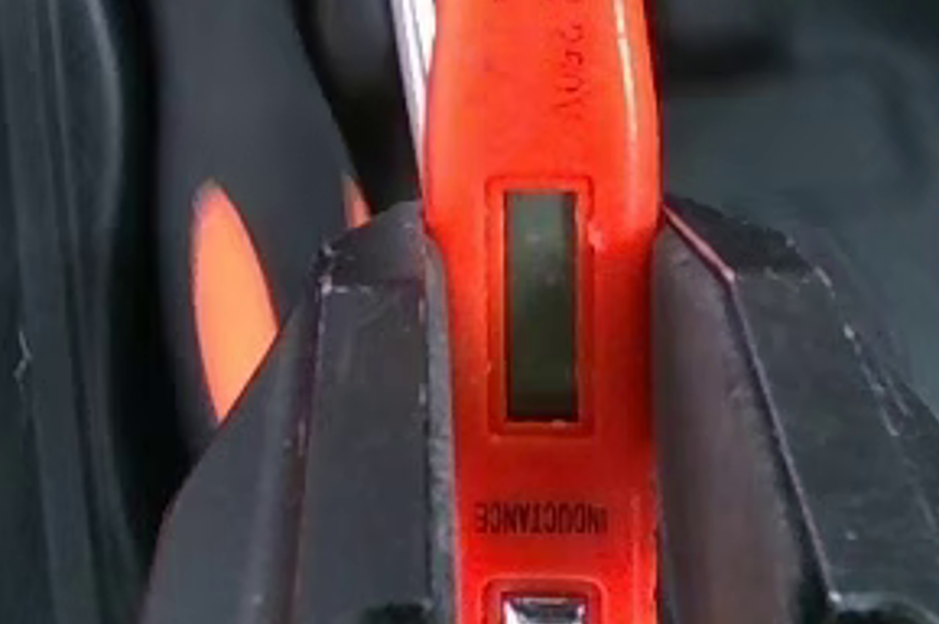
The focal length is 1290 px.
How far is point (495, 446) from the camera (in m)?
0.090
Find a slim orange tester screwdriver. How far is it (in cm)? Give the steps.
Pixel: (540, 141)
Opposite edges: (424, 162), (661, 162)
Span in the image = 661 - 424 = 237 px
True span ≈ 1.6 cm
Distance from the camera = focal length × true span / span in the image = 1290 × 1.6 / 237 = 8.7 cm
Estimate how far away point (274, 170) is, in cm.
13.1
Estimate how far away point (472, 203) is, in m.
0.088
